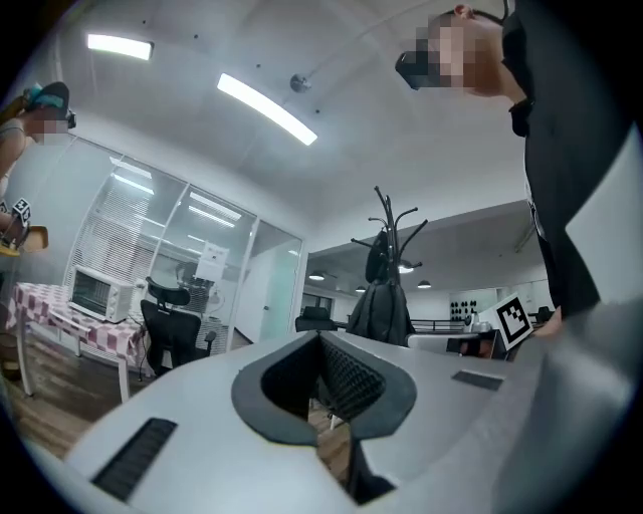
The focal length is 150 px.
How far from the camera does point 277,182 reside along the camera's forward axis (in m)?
2.520

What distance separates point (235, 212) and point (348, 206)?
182.8cm

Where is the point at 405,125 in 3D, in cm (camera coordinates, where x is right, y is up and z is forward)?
(127.0, 192.0, 163.1)

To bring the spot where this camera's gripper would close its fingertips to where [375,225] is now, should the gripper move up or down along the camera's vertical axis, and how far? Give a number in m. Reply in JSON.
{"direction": "up", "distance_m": 0.500}

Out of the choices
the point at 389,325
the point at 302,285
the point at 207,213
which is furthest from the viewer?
the point at 302,285

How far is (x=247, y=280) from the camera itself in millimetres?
2024

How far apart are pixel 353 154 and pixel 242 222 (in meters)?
2.083

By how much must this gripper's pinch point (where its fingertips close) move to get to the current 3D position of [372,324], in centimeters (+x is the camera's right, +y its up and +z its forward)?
(16.5, -16.6, 34.2)

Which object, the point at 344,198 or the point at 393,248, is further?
the point at 344,198

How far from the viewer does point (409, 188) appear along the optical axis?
1.817 meters

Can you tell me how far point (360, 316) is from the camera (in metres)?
0.498

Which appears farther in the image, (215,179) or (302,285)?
(302,285)

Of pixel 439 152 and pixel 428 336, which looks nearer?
pixel 428 336

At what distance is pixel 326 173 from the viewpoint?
262.8 cm

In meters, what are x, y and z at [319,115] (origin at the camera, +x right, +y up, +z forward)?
(0.023, 2.056, 1.743)

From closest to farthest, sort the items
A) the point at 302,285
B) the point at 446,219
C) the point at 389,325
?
the point at 389,325, the point at 446,219, the point at 302,285

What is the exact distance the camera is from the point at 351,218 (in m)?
2.406

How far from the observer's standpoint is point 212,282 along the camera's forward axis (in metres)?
1.627

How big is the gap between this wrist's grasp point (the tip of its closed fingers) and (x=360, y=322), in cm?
43.2

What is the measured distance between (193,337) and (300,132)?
2085mm

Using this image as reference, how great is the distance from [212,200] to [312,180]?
1820 millimetres

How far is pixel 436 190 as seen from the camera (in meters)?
1.518

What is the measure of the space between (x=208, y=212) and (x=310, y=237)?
5.764 feet

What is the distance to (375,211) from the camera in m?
2.128

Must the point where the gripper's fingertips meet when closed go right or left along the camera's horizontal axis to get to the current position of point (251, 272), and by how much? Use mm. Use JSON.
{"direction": "left", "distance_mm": 967}

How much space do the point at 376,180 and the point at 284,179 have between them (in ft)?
5.243

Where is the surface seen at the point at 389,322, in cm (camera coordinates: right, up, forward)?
(22.1, -20.6, 42.9)
